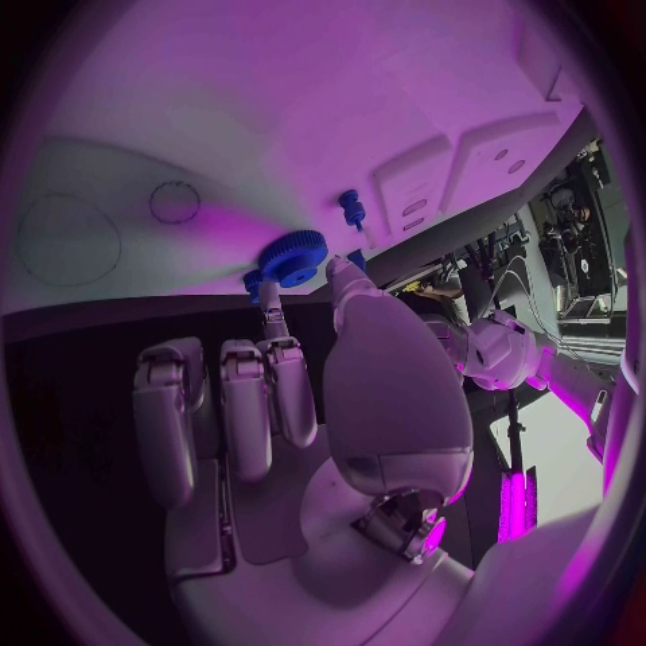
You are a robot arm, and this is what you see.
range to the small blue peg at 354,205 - 10.6 cm
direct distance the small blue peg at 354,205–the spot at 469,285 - 141.0 cm
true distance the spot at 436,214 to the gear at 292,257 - 16.8 cm
